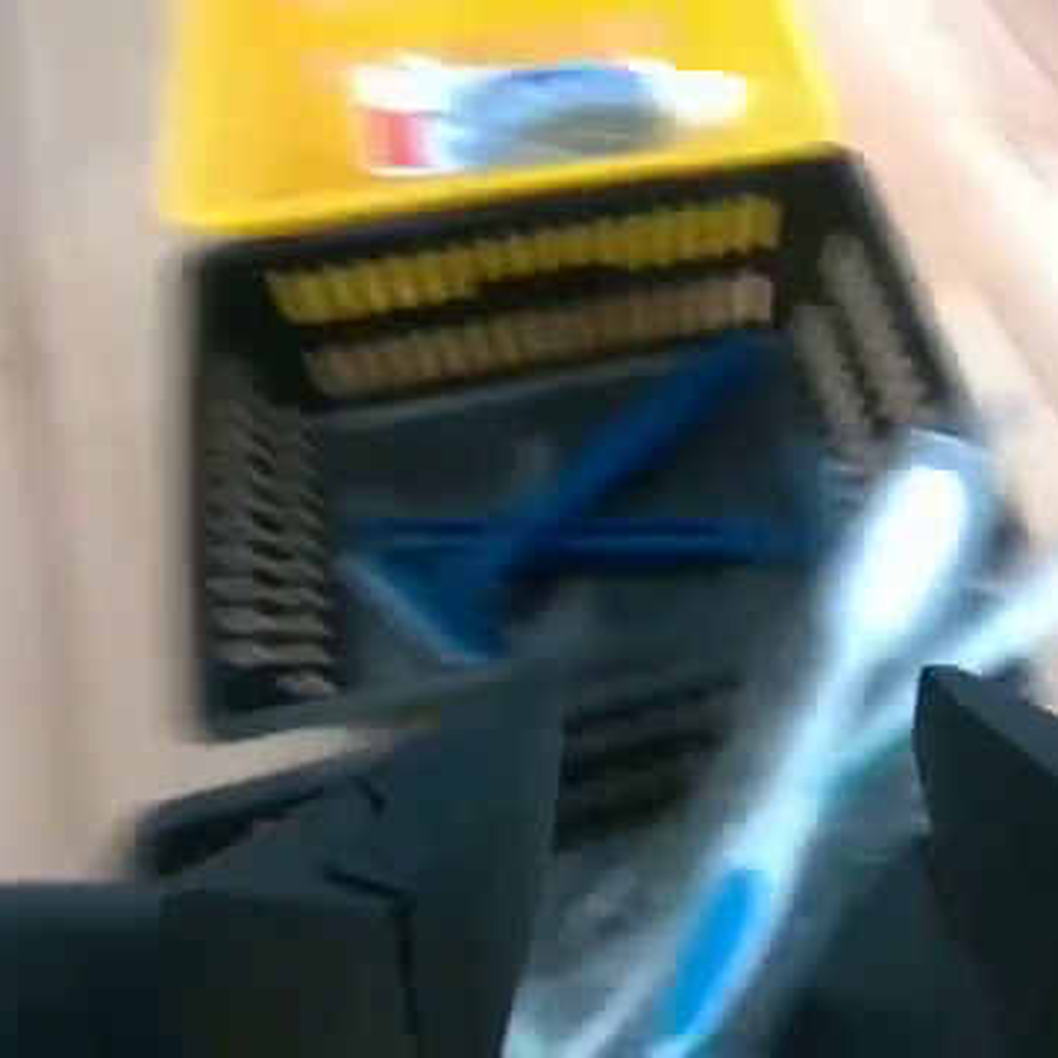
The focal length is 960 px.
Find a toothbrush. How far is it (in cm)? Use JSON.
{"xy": [906, 556], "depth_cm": 15.3}
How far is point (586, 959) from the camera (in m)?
0.17
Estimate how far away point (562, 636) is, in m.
0.22
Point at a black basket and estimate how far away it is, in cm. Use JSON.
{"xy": [418, 342], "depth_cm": 23.9}
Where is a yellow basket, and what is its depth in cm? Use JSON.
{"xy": [260, 171], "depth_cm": 25.0}
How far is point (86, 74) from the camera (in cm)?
30.7
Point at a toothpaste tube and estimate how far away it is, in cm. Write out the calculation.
Position in the image: (451, 119)
Opposite edges: (357, 116), (736, 116)
Size in pixels = 736 - 357 = 379 px
Actual size ~ 10.2 cm
Depth = focal length * actual size / size in pixels = 960 * 10.2 / 379 = 25.8 cm
